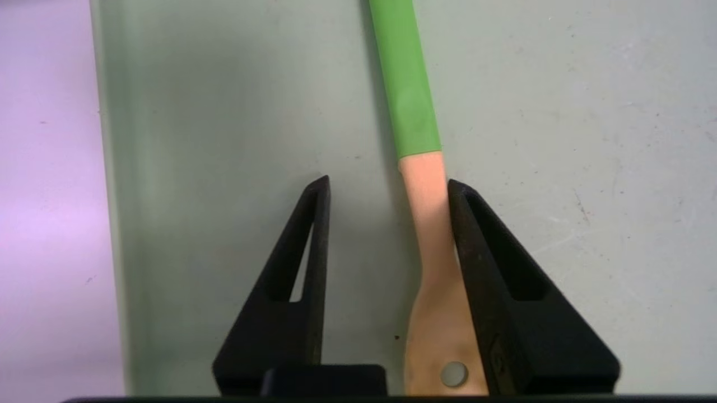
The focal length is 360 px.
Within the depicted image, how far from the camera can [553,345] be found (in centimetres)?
7.3

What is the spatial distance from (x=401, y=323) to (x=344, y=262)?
0.026m

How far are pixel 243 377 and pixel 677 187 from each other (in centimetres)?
13.5

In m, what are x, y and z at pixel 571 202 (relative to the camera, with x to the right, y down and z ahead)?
(0.067, 0.000, 0.112)

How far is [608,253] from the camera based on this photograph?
0.369 ft

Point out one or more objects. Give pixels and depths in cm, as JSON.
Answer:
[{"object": "green handle", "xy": [405, 83], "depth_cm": 10.6}, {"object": "utensil", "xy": [429, 224], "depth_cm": 11.4}]

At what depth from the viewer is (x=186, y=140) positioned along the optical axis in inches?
4.58

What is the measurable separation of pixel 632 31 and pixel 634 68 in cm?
1.2

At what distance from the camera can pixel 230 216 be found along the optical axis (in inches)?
4.57

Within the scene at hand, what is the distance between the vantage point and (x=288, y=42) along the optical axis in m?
0.115

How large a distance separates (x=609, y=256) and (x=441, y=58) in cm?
8.2

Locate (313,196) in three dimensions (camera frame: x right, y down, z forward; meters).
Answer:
(-0.015, -0.003, 0.119)

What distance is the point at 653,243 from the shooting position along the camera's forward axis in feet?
0.367

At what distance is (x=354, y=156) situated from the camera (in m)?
0.115

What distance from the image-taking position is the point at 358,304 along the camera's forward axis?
115 millimetres
